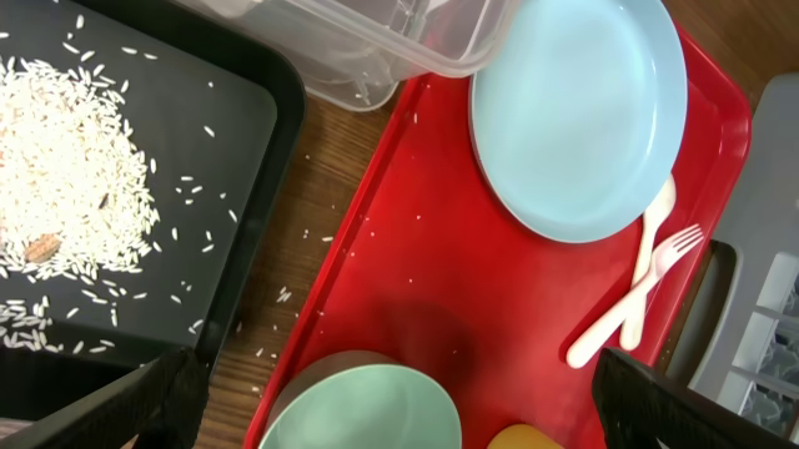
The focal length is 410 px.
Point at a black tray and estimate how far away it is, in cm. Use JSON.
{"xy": [251, 106], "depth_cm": 21.5}
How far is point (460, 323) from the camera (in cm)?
28.2
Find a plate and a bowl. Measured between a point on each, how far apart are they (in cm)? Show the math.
Plate: at (581, 87), depth ≈ 28.8 cm
Bowl: at (358, 403), depth ≈ 25.8 cm
Difference across the image ≈ 26.3 cm
Depth difference = 28.8 − 25.8 = 3.0 cm
Distance = √(difference across the image² + depth difference²) = √(26.3² + 3.0²) = 26.5 cm
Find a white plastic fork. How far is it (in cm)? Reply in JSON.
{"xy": [676, 247], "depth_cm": 33.6}
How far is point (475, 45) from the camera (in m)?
0.149
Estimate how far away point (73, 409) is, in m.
0.064
